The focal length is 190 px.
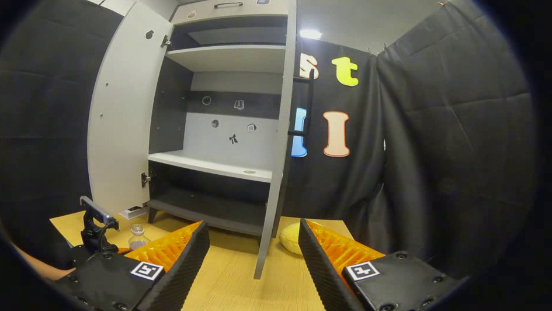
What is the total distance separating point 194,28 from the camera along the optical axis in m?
0.52

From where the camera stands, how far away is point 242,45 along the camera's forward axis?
0.49 metres

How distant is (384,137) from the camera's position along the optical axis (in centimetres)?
103.5

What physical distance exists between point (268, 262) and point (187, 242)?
63.2 centimetres

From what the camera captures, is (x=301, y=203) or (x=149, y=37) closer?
(x=149, y=37)

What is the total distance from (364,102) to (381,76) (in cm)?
26.6

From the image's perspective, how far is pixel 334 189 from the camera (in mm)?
1111

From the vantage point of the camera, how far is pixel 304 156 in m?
1.08

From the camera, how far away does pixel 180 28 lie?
0.51m

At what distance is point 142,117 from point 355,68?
1288 mm

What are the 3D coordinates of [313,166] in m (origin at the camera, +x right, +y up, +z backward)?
(0.224, -0.073, -1.085)

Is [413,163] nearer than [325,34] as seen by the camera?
Yes

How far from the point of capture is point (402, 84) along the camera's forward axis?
2.704 feet

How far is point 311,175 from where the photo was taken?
109.5 cm

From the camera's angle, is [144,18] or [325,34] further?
[325,34]

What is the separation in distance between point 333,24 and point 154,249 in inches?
75.44

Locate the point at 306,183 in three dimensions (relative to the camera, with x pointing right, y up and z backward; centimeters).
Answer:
(18.5, -19.4, -110.5)

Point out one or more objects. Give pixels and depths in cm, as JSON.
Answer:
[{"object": "bottle", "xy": [137, 237], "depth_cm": 30.2}]
